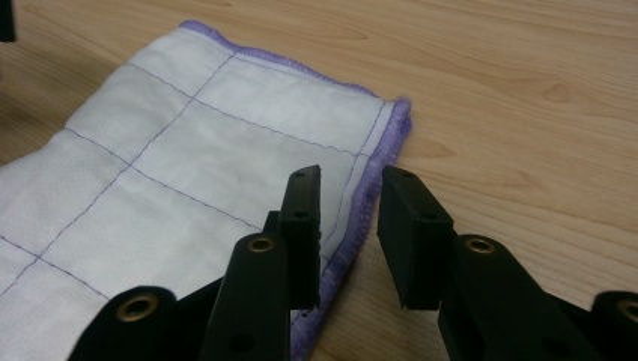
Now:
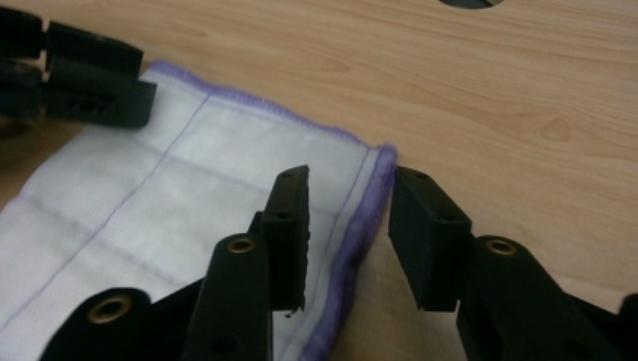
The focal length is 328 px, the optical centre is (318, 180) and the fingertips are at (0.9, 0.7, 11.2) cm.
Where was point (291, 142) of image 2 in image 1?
[313, 94]
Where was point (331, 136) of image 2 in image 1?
[350, 90]
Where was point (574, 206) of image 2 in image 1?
[571, 157]
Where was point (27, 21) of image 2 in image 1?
out of view
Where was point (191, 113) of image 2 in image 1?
[218, 65]
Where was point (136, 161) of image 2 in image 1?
[166, 102]
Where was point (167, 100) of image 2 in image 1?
[195, 51]
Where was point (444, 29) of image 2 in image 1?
[455, 4]
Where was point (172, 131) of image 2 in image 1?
[199, 79]
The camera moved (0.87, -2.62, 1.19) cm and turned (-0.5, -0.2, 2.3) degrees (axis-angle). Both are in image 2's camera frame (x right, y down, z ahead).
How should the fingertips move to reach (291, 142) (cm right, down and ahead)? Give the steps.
Match in image 1: (313, 94)
Lens distortion: small
With the camera's turn undone = (313, 94) rotated by (0.5, 0.2, -2.3) degrees = (311, 91)
Disparity in y = 91 - 142 = -51 px
Pixels from centre = 91 - 180 = -89 px
Depth = (focal length × move down - pixels from centre × move ahead) / disparity = (328 × (-2.62) - (-89) × 1.19) / (-51) = (-859.36 - (-105.91)) / (-51) = -753.45 / (-51) = 14.8 cm
Right of the camera = (x - centre x) × depth / focal length = (291 - 318) × 14.8 / 328 = -1.2 cm
Down from the camera = (y - centre y) × depth / focal length = (142 - 180) × 14.8 / 328 = -1.7 cm
From the fingertips = (right, down, depth) - fingertips = (-1.2, -1.7, 14.8) - (0.9, 0.7, 11.2) = (-2.1, -2.4, 3.6) cm
Between the fingers? no
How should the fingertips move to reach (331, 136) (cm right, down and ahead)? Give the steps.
Match in image 1: (350, 90)
Lens distortion: small
With the camera's turn undone = (350, 90) rotated by (0.5, 0.2, -2.3) degrees = (348, 86)
Disparity in y = 86 - 136 = -50 px
Pixels from centre = 86 - 180 = -94 px
Depth = (focal length × move down - pixels from centre × move ahead) / disparity = (328 × (-2.62) - (-94) × 1.19) / (-50) = (-859.36 - (-111.86)) / (-50) = -747.5 / (-50) = 14.9 cm
Right of the camera = (x - centre x) × depth / focal length = (331 - 318) × 14.9 / 328 = 0.6 cm
Down from the camera = (y - centre y) × depth / focal length = (136 - 180) × 14.9 / 328 = -2.0 cm
From the fingertips = (right, down, depth) - fingertips = (0.6, -2.0, 14.9) - (0.9, 0.7, 11.2) = (-0.3, -2.7, 3.7) cm
Between the fingers? no
